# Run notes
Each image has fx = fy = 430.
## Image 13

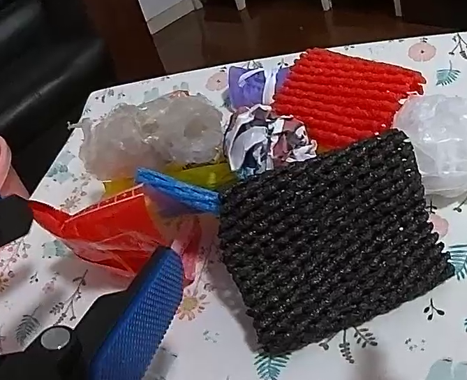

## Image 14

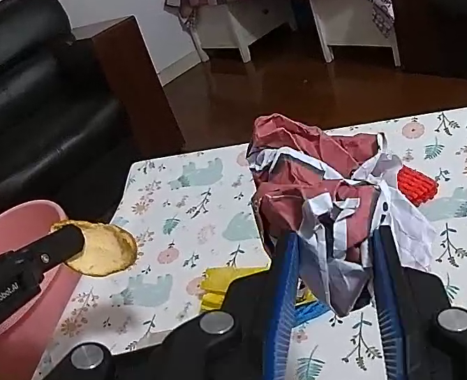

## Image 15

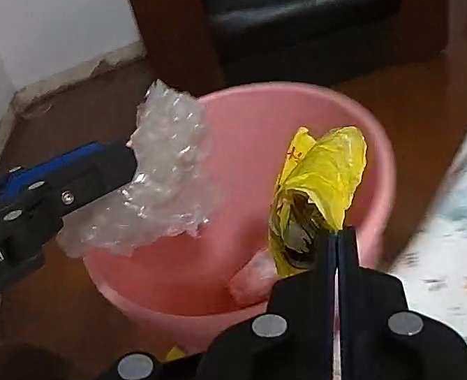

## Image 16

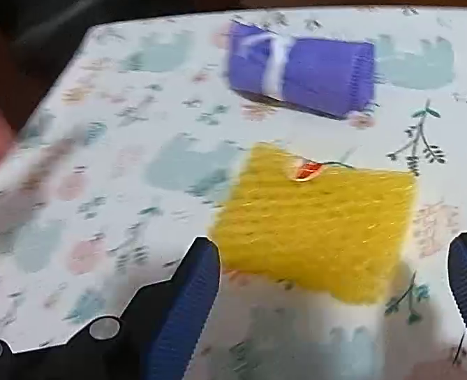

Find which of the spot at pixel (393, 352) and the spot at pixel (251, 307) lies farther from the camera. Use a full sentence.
Comparing how far the spot at pixel (393, 352) and the spot at pixel (251, 307) are from the camera, the farther is the spot at pixel (251, 307).
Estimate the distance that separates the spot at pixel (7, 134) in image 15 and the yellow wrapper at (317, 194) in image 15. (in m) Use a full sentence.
Going straight from the spot at pixel (7, 134) in image 15 to the yellow wrapper at (317, 194) in image 15 covers 1.843 m.
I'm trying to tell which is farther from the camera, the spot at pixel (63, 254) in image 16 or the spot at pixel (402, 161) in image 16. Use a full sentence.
Checking the spot at pixel (63, 254) in image 16 against the spot at pixel (402, 161) in image 16, the farther from the camera turns out to be the spot at pixel (63, 254) in image 16.
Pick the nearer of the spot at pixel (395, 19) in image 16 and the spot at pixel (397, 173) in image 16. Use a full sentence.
Depth-wise, of the spot at pixel (395, 19) in image 16 and the spot at pixel (397, 173) in image 16, the nearer is the spot at pixel (397, 173) in image 16.
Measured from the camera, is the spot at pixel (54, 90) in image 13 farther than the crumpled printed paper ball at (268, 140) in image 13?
Yep
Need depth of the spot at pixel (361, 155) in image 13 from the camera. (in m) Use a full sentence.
From where the picture was taken, the spot at pixel (361, 155) in image 13 is about 0.185 m away.
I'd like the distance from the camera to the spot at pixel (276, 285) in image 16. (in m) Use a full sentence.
Measured from the camera, the spot at pixel (276, 285) in image 16 is 0.170 m away.
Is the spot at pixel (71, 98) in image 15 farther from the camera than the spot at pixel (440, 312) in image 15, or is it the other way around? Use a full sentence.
Of the spot at pixel (71, 98) in image 15 and the spot at pixel (440, 312) in image 15, the more remote from the camera is the spot at pixel (71, 98) in image 15.
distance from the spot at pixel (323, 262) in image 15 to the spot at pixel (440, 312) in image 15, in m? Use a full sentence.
As the crow flies, the spot at pixel (323, 262) in image 15 to the spot at pixel (440, 312) in image 15 is 0.149 m.
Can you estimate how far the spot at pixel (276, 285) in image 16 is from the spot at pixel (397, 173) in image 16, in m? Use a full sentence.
distance from the spot at pixel (397, 173) in image 16 to the spot at pixel (276, 285) in image 16 is roughly 0.066 m
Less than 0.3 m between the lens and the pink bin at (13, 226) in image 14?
Nope
